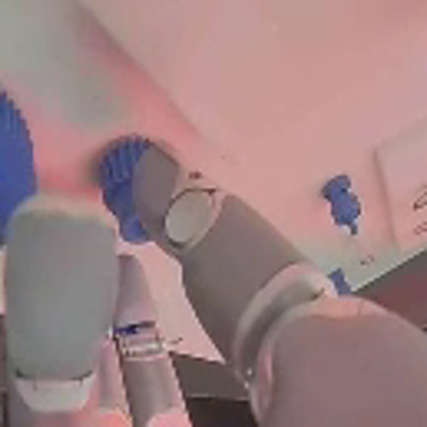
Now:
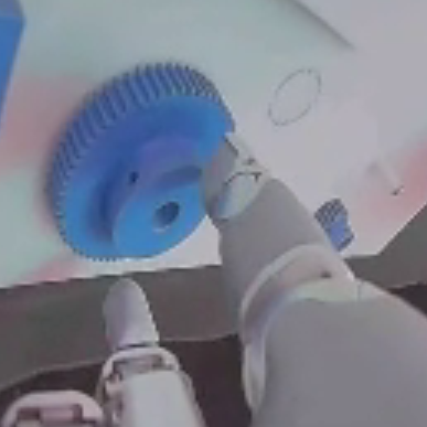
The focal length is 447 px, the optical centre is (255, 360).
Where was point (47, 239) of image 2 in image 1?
out of view
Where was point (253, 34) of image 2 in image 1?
[71, 70]
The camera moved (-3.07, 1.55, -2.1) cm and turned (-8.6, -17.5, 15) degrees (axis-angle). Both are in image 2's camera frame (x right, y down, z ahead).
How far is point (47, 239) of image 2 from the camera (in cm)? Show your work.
In image 1: out of view, so can't triangulate
Depth ≈ 14.3 cm
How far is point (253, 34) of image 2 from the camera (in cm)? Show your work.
In image 1: (71, 70)
Lens distortion: too large to triangulate
Depth ≈ 12.1 cm
